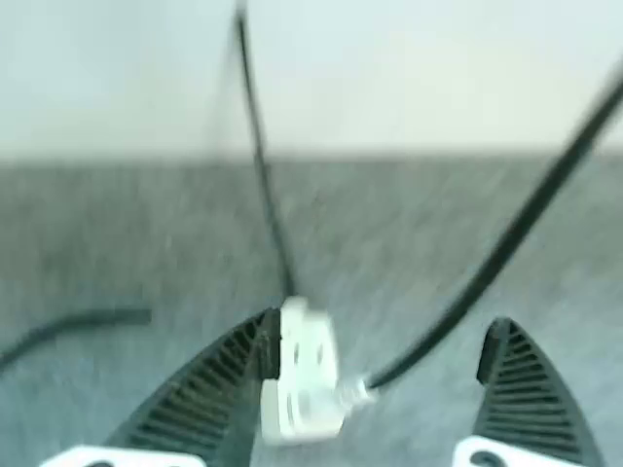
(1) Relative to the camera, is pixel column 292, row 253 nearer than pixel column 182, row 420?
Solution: No.
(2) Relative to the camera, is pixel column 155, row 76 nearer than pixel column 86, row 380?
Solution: No.
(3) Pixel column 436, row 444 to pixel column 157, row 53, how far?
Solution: 22.6 cm.
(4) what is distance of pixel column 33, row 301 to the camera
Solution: 21.4 cm.
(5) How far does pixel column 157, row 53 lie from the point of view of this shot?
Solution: 21.8 cm.
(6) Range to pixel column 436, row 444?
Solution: 19.5 cm.
